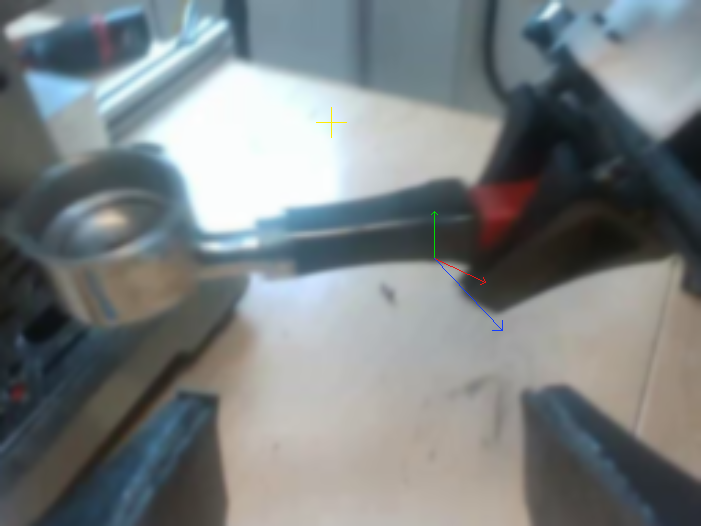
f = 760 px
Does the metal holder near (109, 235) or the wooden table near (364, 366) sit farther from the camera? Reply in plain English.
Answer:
From the camera's viewpoint, the farther of the metal holder near (109, 235) and the wooden table near (364, 366) is the wooden table.
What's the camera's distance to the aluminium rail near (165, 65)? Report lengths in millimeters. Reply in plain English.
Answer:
The range from the camera to the aluminium rail near (165, 65) is 711mm.
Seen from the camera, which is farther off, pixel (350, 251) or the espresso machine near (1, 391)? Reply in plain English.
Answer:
As for pixel (350, 251) and the espresso machine near (1, 391), the farther away is the espresso machine near (1, 391).
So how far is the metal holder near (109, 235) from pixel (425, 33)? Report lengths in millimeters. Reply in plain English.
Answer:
A straight line from the metal holder near (109, 235) to pixel (425, 33) would be 1209mm long.
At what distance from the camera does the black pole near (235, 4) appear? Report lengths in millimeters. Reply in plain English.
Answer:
Looking through the camera, the black pole near (235, 4) is about 1005mm away.
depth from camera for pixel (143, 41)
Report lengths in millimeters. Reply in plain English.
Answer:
Pixel (143, 41) appears at a camera distance of 780mm.
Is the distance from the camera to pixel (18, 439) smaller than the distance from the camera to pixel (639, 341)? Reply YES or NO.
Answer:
YES
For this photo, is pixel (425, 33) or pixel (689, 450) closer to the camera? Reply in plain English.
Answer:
Looking at pixel (425, 33) and pixel (689, 450), what sits nearer the lens is pixel (689, 450).
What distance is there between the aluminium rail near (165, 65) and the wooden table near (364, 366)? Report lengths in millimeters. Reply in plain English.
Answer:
As the crow flies, the aluminium rail near (165, 65) to the wooden table near (364, 366) is 395mm.
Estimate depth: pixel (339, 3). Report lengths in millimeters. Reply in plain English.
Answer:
The camera is separated from pixel (339, 3) by 1391mm.
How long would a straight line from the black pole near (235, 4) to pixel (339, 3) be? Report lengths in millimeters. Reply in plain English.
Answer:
The real-world distance between the black pole near (235, 4) and pixel (339, 3) is approximately 429mm.
